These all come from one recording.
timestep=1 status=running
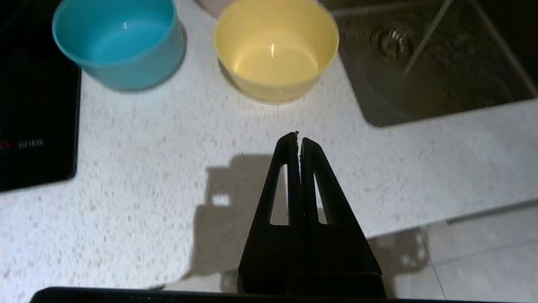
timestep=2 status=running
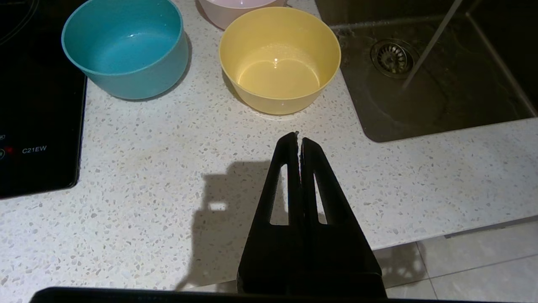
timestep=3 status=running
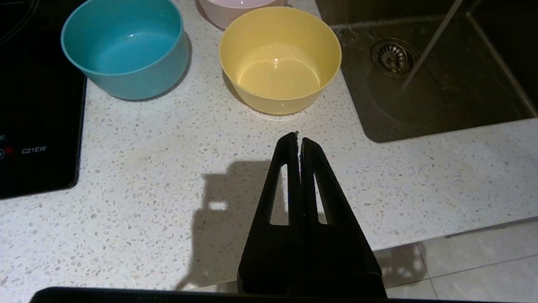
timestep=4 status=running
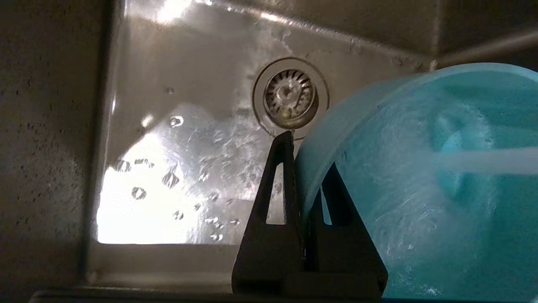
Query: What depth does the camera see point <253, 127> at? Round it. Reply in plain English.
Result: Depth: 36 cm.
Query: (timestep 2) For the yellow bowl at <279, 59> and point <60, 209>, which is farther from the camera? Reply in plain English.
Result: The yellow bowl at <279, 59>.
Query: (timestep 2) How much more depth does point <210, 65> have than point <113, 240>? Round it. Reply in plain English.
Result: Roughly 8 cm farther from the camera.
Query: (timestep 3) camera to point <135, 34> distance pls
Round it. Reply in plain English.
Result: 33 cm or so.
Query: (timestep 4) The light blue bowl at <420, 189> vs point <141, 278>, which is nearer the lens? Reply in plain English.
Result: The light blue bowl at <420, 189>, by the look of it.
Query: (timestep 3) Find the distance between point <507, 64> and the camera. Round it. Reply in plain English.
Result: The camera is 36 cm from point <507, 64>.
